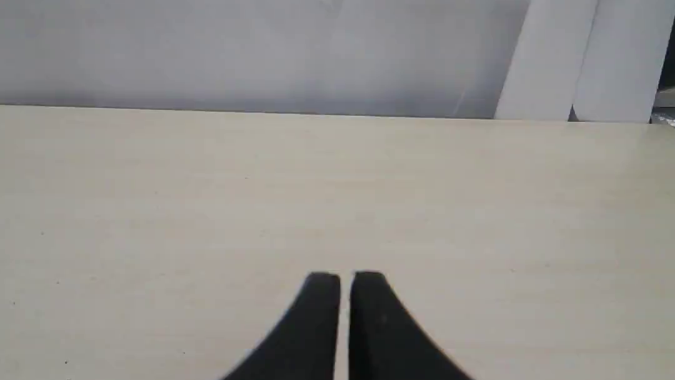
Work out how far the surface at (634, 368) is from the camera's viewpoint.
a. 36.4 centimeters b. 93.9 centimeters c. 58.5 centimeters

a.

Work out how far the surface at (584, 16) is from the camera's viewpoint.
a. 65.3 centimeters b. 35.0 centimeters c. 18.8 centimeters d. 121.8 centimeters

a.

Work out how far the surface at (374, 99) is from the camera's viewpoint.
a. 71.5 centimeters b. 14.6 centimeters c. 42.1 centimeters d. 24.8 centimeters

a.

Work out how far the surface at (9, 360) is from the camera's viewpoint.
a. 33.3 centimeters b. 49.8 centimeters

a.

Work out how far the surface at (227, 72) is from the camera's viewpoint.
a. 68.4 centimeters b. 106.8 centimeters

a.

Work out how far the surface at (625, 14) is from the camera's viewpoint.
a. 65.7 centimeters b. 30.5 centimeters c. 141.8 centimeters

a.

